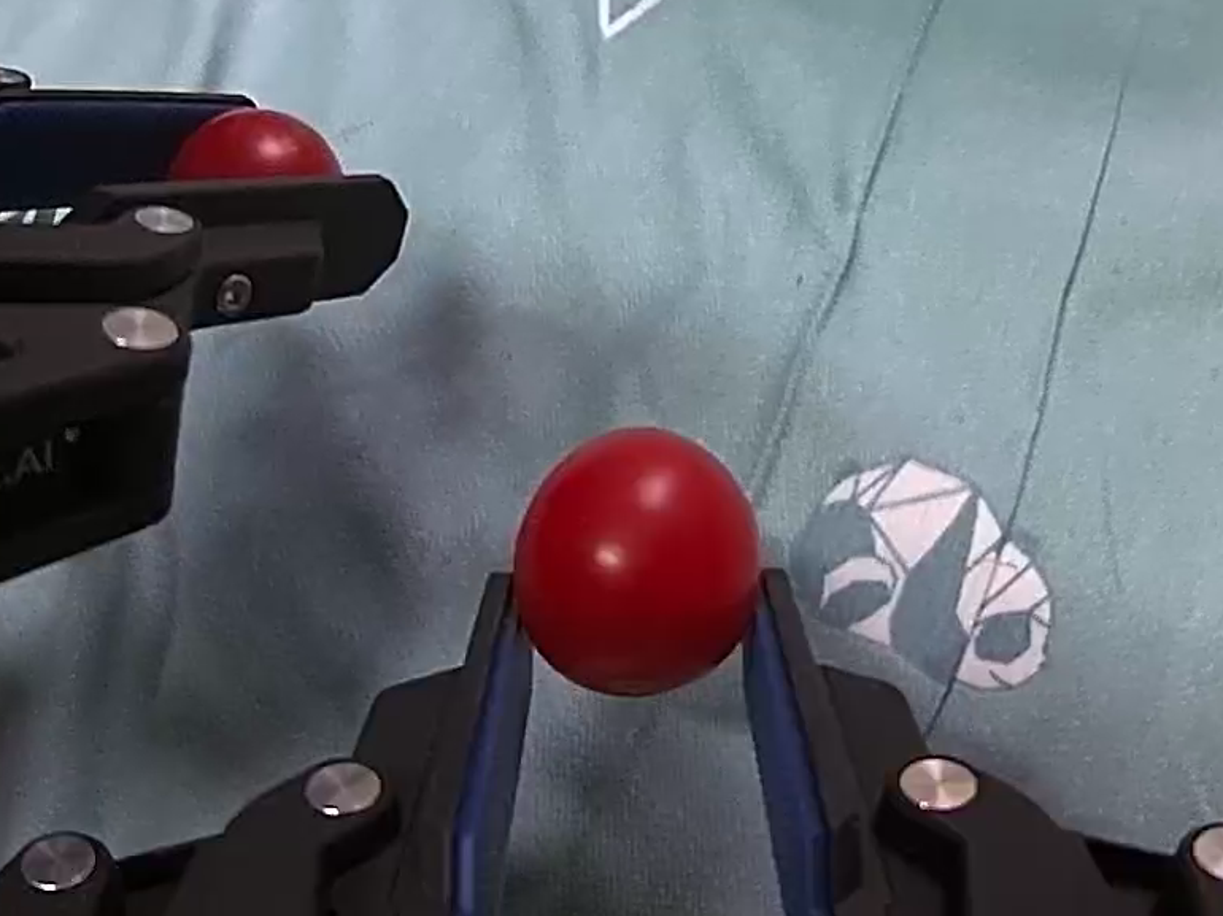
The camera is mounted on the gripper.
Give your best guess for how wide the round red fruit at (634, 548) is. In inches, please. About 1.1 in.
